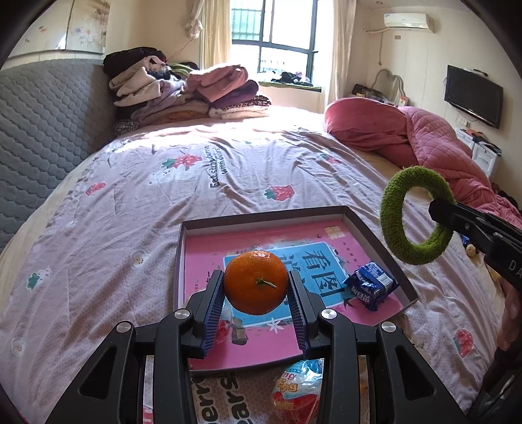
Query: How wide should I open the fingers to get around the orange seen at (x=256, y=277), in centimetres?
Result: About 3.6 centimetres
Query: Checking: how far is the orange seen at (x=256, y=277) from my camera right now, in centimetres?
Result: About 10.3 centimetres
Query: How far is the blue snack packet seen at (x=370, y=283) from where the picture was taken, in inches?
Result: About 8.8 inches
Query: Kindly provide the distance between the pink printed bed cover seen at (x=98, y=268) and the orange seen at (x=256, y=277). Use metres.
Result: About 0.288 metres
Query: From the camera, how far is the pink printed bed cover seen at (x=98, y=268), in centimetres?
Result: About 23.8 centimetres
